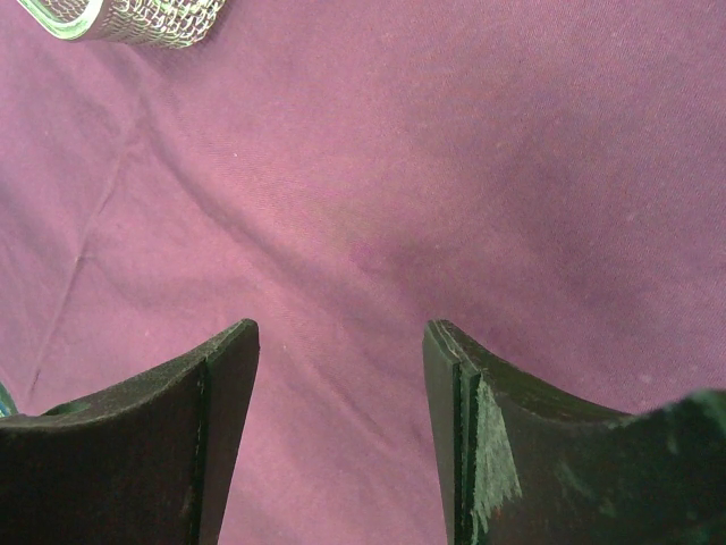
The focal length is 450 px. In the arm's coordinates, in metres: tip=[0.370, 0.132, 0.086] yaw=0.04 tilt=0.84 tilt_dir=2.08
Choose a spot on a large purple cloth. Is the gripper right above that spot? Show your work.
Large purple cloth: at (344, 173)
Going straight down, the gripper lands at: (408, 293)
Offset right in the image: about -0.033 m
Offset up in the image: about 0.056 m
Image right, in the arm's axes = (cos(yaw), sin(yaw)) = (cos(0.04), sin(0.04)) = (0.999, 0.040)
Image up, in the arm's axes = (-sin(yaw), cos(yaw)) = (-0.040, 0.999)
Move = offset right * image right + offset up * image up = -0.033 * (0.999, 0.040) + 0.056 * (-0.040, 0.999) = (-0.035, 0.055) m
Goal = tip + move = (0.370, 0.132) + (-0.035, 0.055) = (0.335, 0.187) m
Length of the move = sqrt((-0.035)^2 + 0.055^2) = 0.065 m
Lined up (within 0.02 m)? 0.065 >= 0.02, so no
